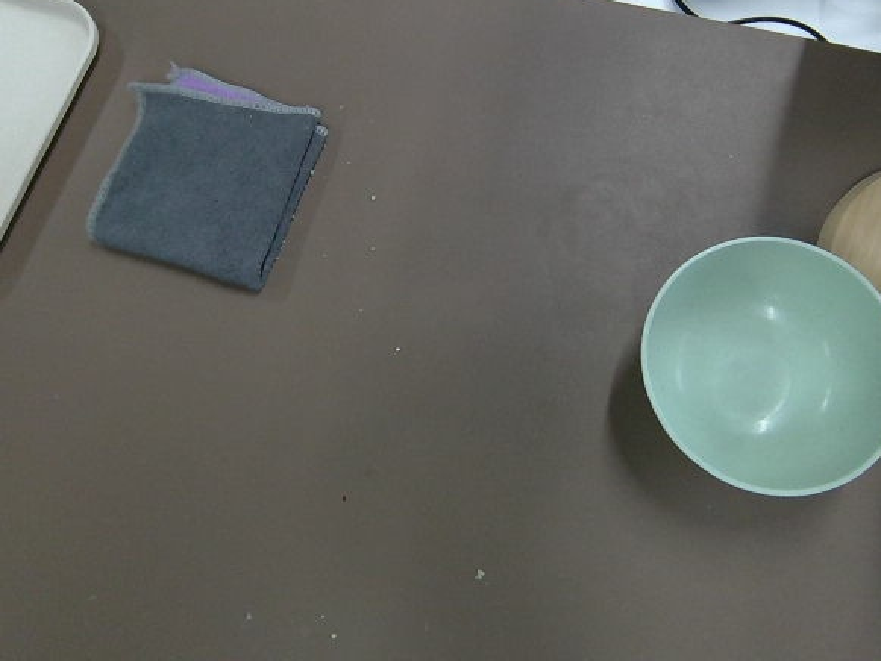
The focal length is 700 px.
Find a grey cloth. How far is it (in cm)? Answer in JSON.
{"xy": [200, 194], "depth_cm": 45.5}
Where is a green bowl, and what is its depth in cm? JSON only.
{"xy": [777, 366], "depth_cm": 40.4}
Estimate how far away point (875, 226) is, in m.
0.422
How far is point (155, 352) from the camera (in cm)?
44.1
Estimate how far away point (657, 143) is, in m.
0.456
